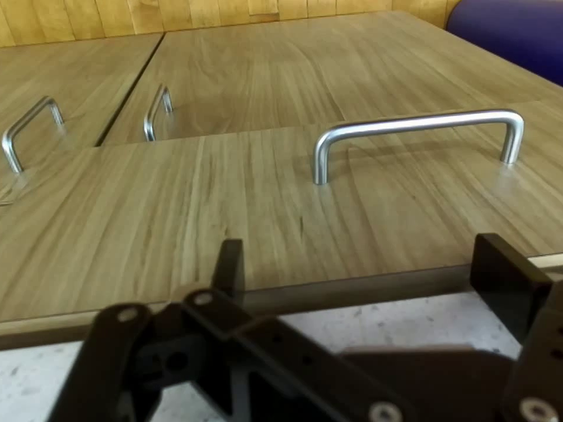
I'd like to know which is nearer the camera: the silver bar handle at (x=418, y=122) or the surface at (x=239, y=145). -> the silver bar handle at (x=418, y=122)
From this vantage point, how far off is the surface at (x=162, y=119)? Roughly is fine. -> about 446mm
Distance between the silver bar handle at (x=418, y=122) and the surface at (x=64, y=309) please
Roughly is fine. -> about 183mm
Compute the norm of the vector from the surface at (x=239, y=145) to the surface at (x=284, y=303). Roughly is fine. -> about 140mm
Where along the depth axis is the surface at (x=64, y=309), counting from the camera? Roughly is fine. -> about 172mm
Which has more distance from the camera: the surface at (x=284, y=303) or the surface at (x=479, y=347)? -> the surface at (x=284, y=303)
